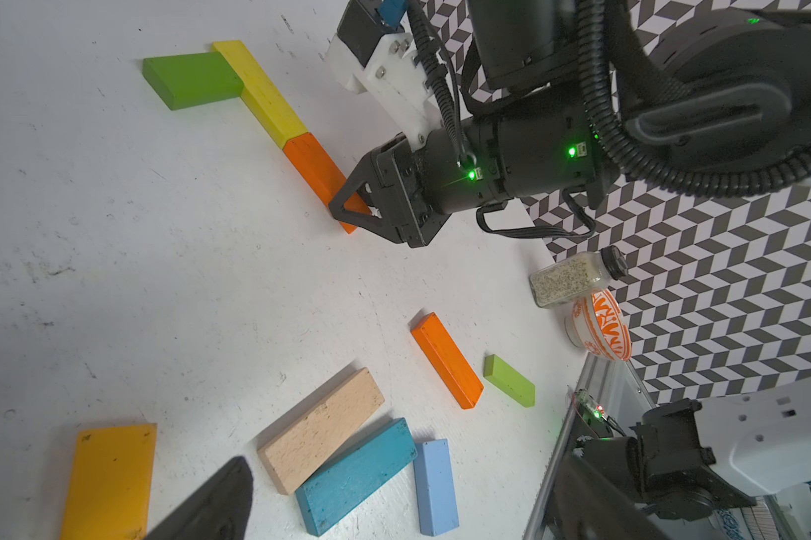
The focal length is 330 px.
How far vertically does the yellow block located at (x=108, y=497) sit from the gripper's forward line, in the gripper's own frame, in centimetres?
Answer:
That's 6.4 cm down, gripper frame.
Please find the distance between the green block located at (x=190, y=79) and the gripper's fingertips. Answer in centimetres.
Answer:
Distance is 27.8 cm.
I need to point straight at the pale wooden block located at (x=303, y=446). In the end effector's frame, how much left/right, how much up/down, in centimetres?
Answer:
You'd move 5.3 cm left and 10.0 cm down.
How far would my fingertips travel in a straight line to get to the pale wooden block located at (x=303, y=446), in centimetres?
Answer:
Distance is 13.8 cm.
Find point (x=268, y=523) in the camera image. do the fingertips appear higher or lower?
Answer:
In the camera image, the fingertips appear higher than point (x=268, y=523).
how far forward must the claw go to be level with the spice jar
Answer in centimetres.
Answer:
Looks like 32.6 cm.
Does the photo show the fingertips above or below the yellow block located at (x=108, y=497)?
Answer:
The fingertips appear above the yellow block located at (x=108, y=497) in the photo.
